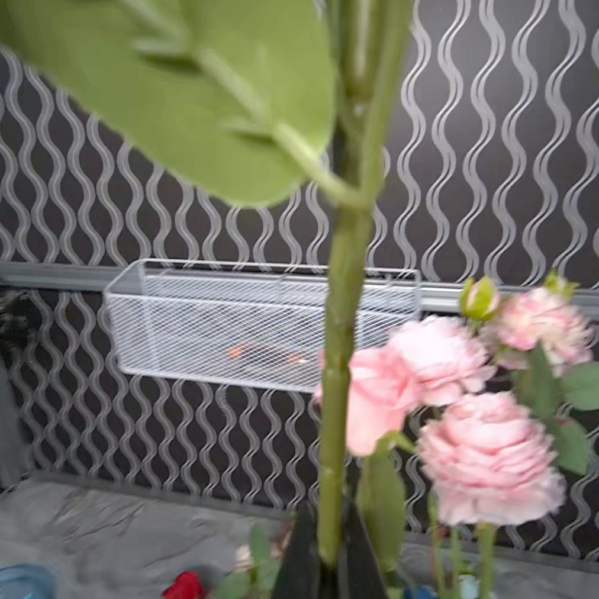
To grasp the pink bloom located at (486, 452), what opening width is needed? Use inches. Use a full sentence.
The physical width of the pink bloom located at (486, 452) comes out to 2.7 in.
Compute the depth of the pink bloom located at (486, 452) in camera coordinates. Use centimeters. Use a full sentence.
The pink bloom located at (486, 452) sits 20.3 cm from the camera.
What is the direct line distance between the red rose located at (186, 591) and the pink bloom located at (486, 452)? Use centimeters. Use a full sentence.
The distance from the red rose located at (186, 591) to the pink bloom located at (486, 452) is 50.5 cm.
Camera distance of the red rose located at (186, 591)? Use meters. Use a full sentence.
The red rose located at (186, 591) sits 0.523 m from the camera.
